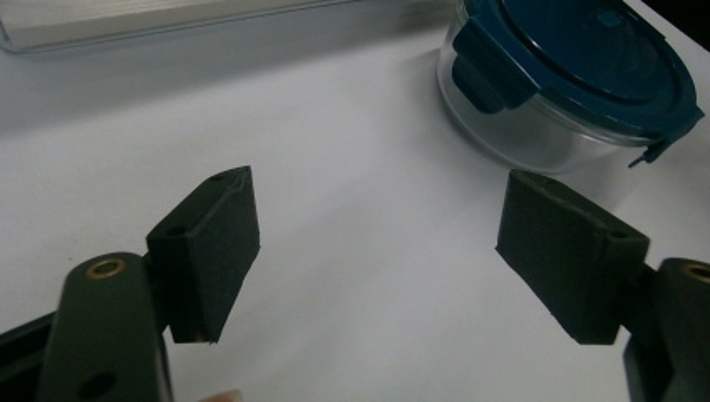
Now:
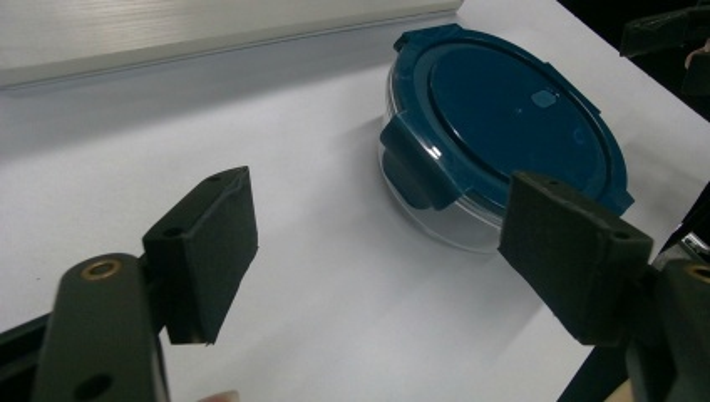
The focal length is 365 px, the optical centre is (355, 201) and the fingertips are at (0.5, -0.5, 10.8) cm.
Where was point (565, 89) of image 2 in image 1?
[626, 11]
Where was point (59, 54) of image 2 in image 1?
[84, 12]
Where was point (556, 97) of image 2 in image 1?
[620, 19]
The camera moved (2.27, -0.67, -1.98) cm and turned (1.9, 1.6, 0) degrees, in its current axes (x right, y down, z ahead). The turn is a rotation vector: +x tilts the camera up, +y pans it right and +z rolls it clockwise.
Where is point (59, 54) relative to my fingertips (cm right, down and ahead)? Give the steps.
Same point in image 1: (84, 12)
Lens distortion: small
Corrected for the turn = (84, 12) rotated by (-1.9, -1.6, 0) degrees = (73, 23)
Disparity in y = 23 - 54 = -31 px
Pixels from centre = 23 - 201 = -178 px
Depth = (focal length · move down - pixels from centre · move ahead) / disparity = (365 · (-0.67) - (-178) · (-1.98)) / (-31) = (-244.55 - 352.44) / (-31) = -596.99 / (-31) = 19.3 cm
Right of the camera ≈ -15.8 cm
Down from the camera ≈ -7.9 cm
Offset = (right, down, depth) - fingertips = (-15.8, -7.9, 19.3) - (0.5, -0.5, 10.8) = (-16.3, -7.4, 8.5) cm
Between the fingers? no
